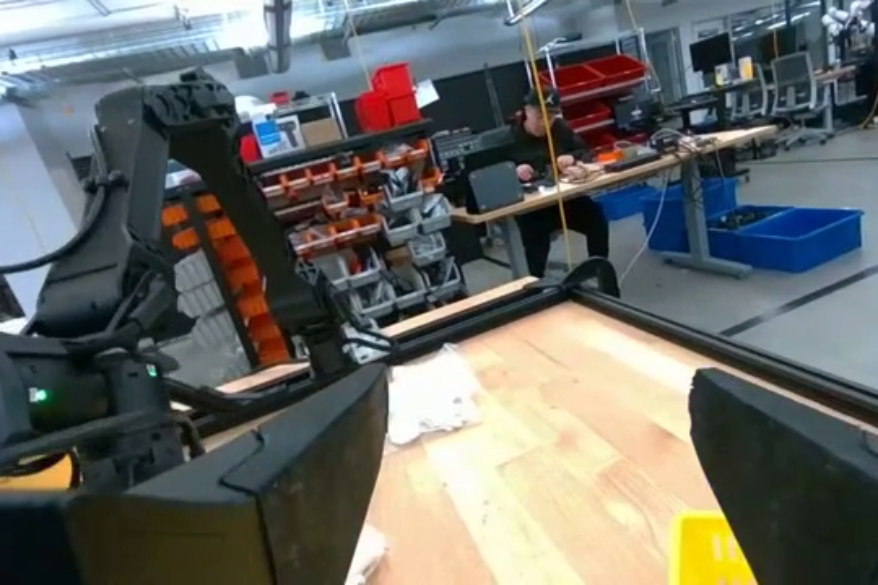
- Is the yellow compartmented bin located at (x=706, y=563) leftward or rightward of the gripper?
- right
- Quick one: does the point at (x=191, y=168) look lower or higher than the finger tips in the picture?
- higher
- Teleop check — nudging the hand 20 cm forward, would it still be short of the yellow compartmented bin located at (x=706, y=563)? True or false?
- false
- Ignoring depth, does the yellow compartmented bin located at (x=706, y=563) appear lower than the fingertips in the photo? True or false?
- true
